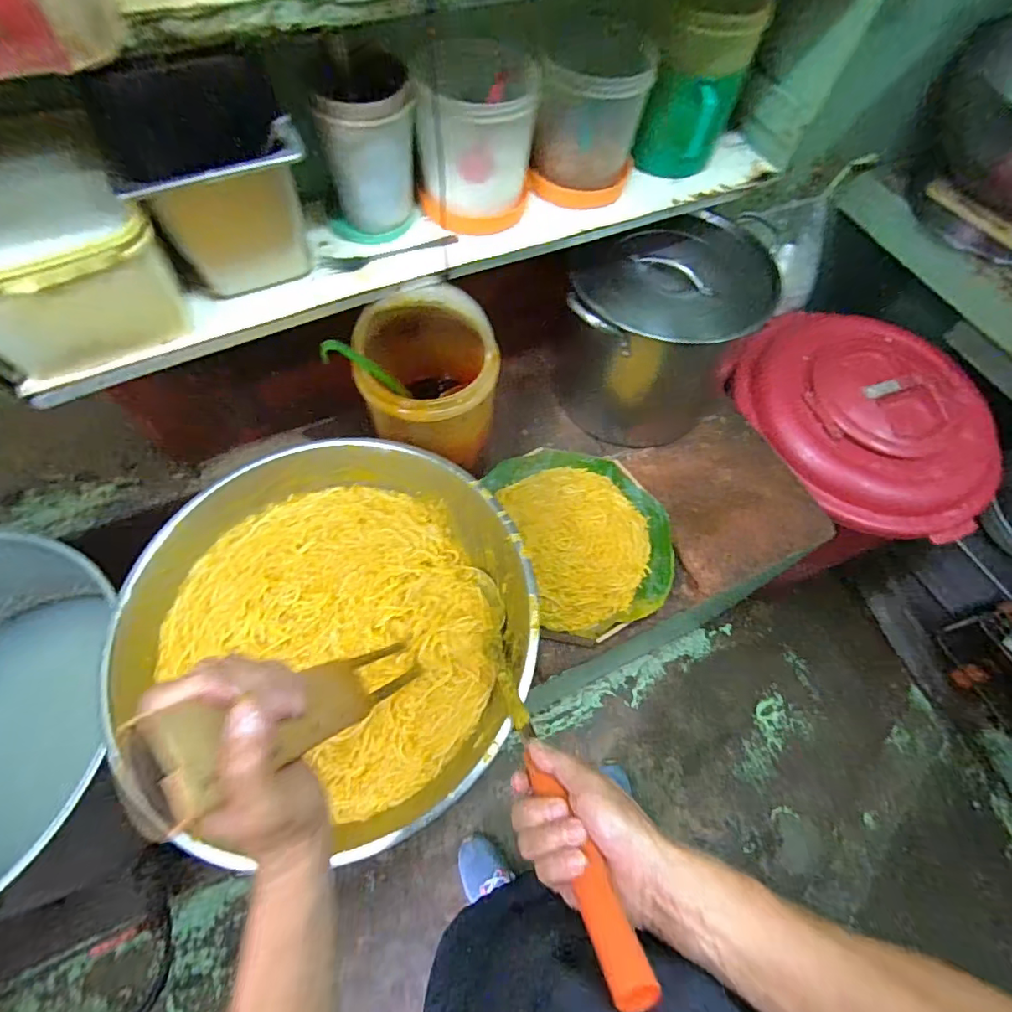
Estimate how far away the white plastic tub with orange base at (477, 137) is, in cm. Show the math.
Endpoints: (473, 37), (473, 236)
Physical size ≈ 23.4 cm
Apparent size = 236 - 37 = 199 px
Focal length ≈ 510 px
Depth = focal length × physical size / apparent size = 510 × 23.4 / 199 = 60.0 cm
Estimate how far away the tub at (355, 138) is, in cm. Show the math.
Endpoints: (365, 44), (365, 239)
Physical size ≈ 21.3 cm
Apparent size = 239 - 44 = 195 px
Depth = focal length × physical size / apparent size = 510 × 21.3 / 195 = 55.7 cm
